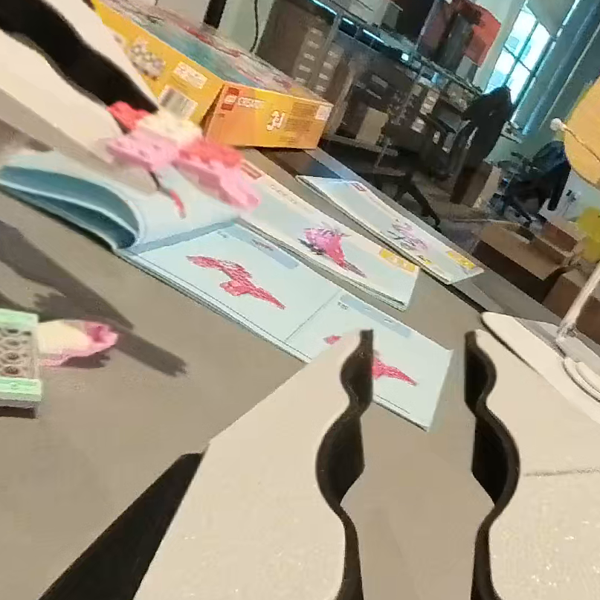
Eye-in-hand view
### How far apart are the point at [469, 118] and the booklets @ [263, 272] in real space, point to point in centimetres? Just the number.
378.4

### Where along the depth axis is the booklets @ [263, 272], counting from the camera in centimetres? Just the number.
41.5

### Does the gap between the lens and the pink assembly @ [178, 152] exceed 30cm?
no

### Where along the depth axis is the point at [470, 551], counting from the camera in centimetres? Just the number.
24.6

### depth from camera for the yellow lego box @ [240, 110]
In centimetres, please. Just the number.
62.4

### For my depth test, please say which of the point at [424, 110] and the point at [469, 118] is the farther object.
point at [424, 110]

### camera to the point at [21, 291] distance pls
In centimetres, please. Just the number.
29.5

